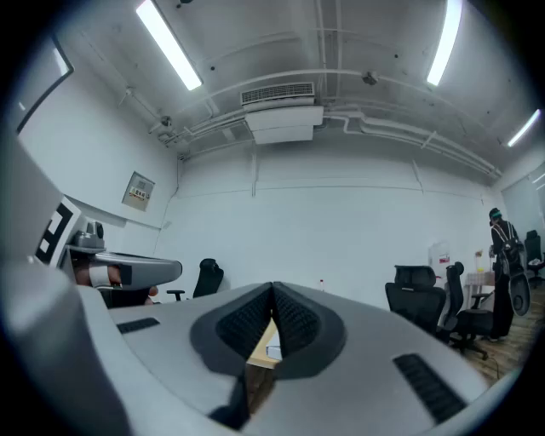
Find the depth of point <177, 178>. (Unit: metres) Format: JSON
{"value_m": 2.27}
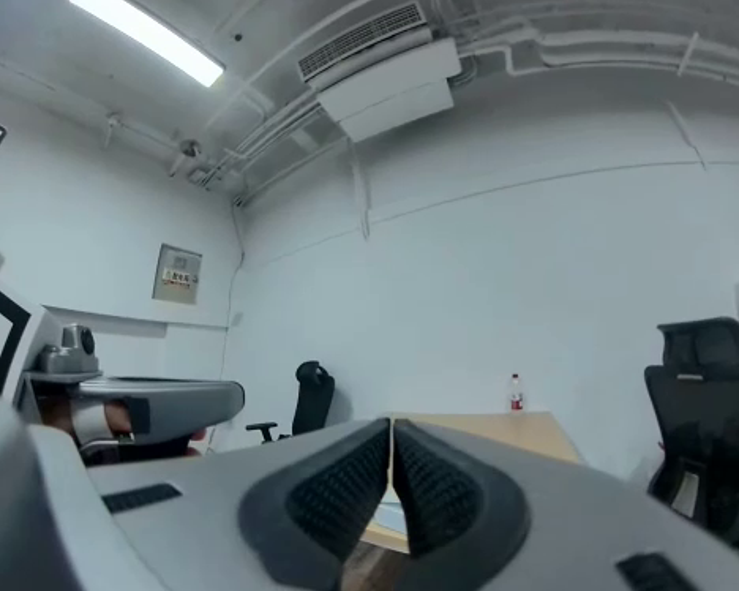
Find the depth of point <447, 242>. (Unit: metres) Format: JSON
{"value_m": 1.51}
